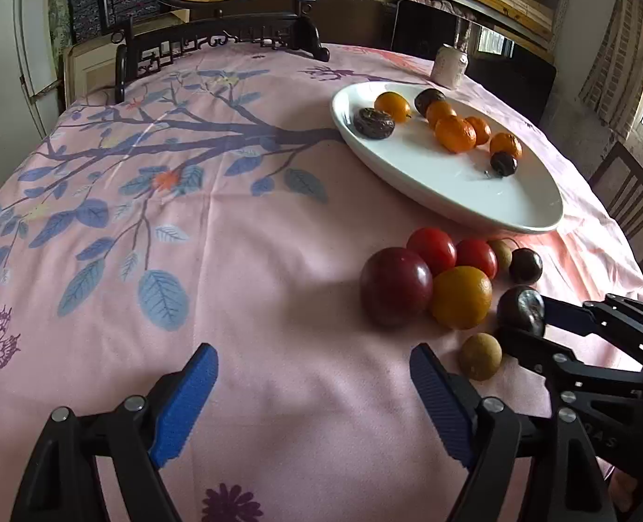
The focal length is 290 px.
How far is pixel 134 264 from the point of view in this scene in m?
0.149

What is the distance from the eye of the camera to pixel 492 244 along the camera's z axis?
17.3 cm

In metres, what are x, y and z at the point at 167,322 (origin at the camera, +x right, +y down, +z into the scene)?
(-0.080, 0.032, 0.132)

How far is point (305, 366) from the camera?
0.130m

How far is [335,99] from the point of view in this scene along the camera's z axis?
0.237 metres

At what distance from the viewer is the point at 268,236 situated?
0.174m

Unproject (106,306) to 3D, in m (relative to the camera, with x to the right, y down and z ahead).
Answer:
(-0.123, 0.025, 0.129)

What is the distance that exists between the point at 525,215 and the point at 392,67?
17.23 inches

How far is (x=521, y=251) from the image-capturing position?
17.3 centimetres

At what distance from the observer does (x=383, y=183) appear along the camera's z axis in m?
0.221

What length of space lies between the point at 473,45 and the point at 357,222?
2936mm

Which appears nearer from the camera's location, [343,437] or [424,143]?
[343,437]

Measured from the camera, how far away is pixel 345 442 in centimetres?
10.9

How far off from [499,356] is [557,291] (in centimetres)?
12.2

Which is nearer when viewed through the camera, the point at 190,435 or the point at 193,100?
the point at 190,435

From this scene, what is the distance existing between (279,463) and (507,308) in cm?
14.7

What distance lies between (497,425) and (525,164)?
1.068 feet

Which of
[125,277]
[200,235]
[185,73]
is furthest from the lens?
[185,73]

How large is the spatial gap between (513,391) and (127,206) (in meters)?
0.289

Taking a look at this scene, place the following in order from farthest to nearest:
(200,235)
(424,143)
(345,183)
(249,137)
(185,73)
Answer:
(185,73)
(424,143)
(249,137)
(345,183)
(200,235)

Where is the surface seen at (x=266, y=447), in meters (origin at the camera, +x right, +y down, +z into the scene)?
(-0.024, 0.081, 0.104)

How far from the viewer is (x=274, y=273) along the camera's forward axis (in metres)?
0.159

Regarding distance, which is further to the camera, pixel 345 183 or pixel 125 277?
pixel 345 183
